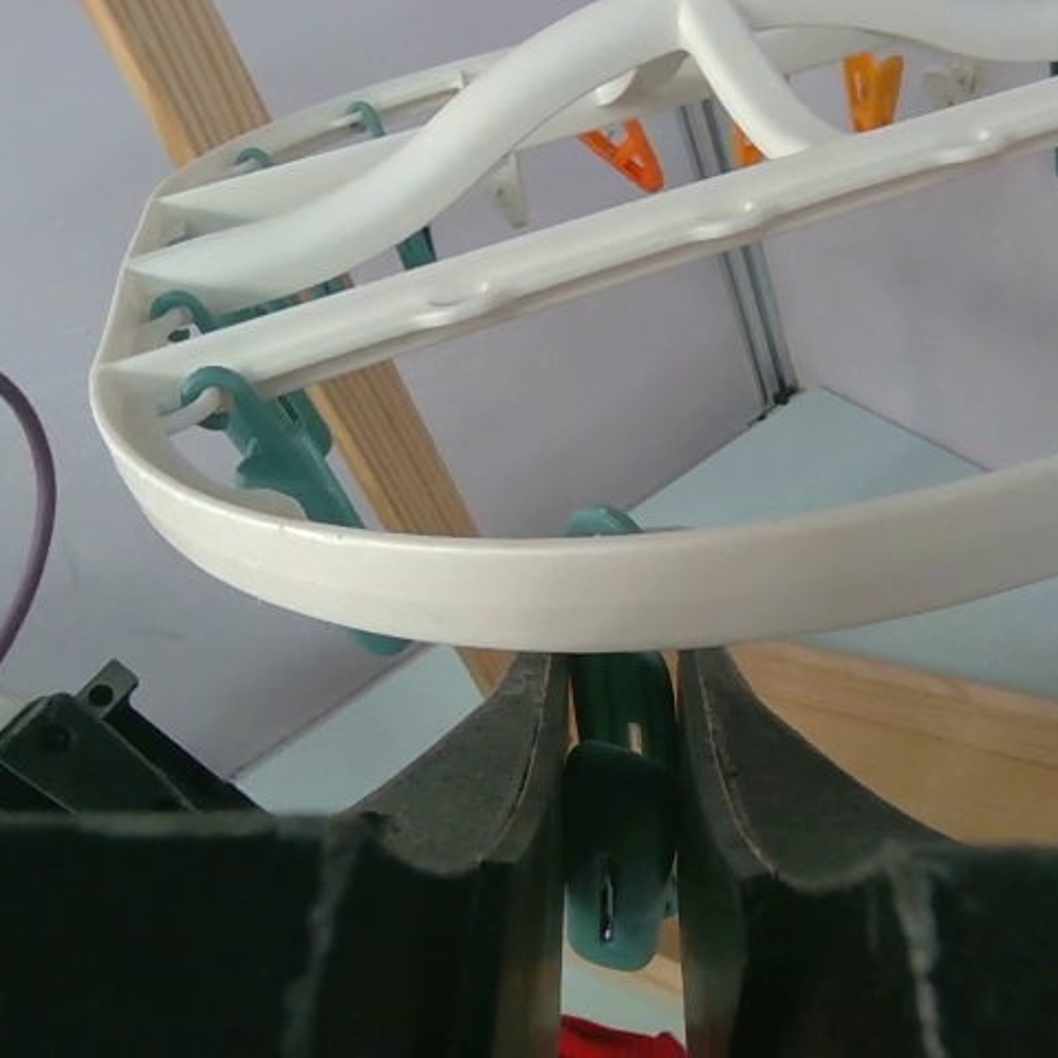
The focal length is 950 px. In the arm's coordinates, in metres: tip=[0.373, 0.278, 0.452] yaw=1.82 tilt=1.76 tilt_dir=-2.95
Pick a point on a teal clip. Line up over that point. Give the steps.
Teal clip: at (274, 430)
Spot straight below the gripper: below the image
Error right in the image ≈ -0.061 m
Error up in the image ≈ 0.047 m
Image right, in the arm's axes = (cos(yaw), sin(yaw)) = (cos(1.82), sin(1.82)) = (-0.247, 0.969)
Image up, in the arm's axes = (-sin(yaw), cos(yaw)) = (-0.969, -0.247)
Move = error right × image right + error up × image up = -0.061 × (-0.247, 0.969) + 0.047 × (-0.969, -0.247) = (-0.030, -0.071) m
Goal = tip + move = (0.373, 0.278) + (-0.030, -0.071) = (0.343, 0.207) m
Length of the move = √((-0.030)² + (-0.071)²) = 0.077 m
Lined up before moving (within 0.02 m)? 0.077 ≥ 0.02, so no
